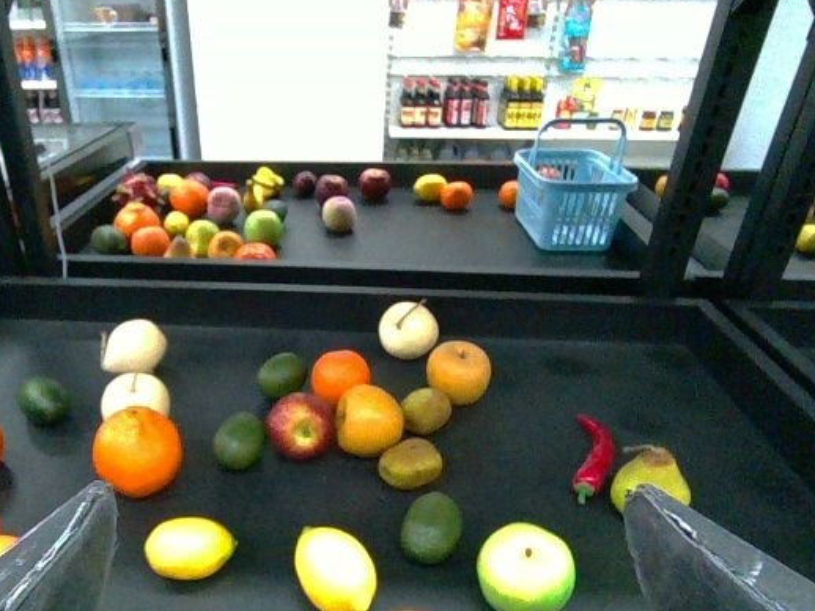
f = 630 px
- the avocado breadth (cm): 5.7
- estimated 3D distance, the avocado at (430,528) to the lemon at (335,572) (cm): 11.1
- the red apple real width (cm): 7.6
- camera proximity the red apple vs the lemon: lemon
- the avocado camera range (cm): 60.1
